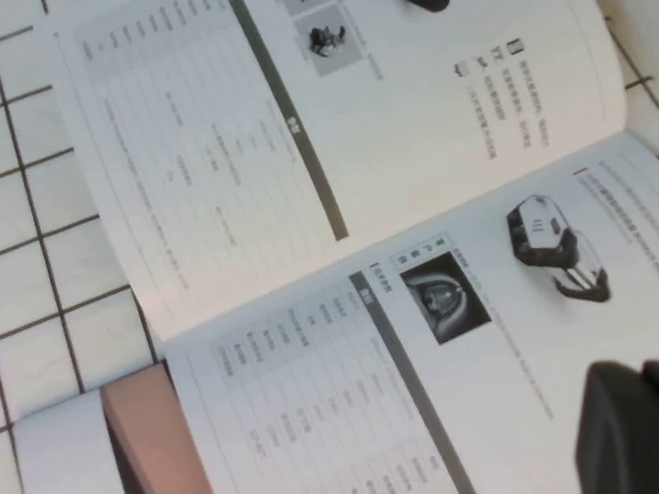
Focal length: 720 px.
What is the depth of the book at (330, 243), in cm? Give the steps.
Actual size ≈ 29.6 cm
Opposite edges: (148, 318), (623, 125)
Apparent size = sqrt((623 - 148)^2 + (318 - 125)^2) = 513 px
Distance = focal length * actual size / apparent size = 720 * 29.6 / 513 = 41.5 cm
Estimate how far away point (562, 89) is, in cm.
42.3
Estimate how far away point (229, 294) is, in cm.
39.3
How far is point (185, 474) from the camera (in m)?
0.36
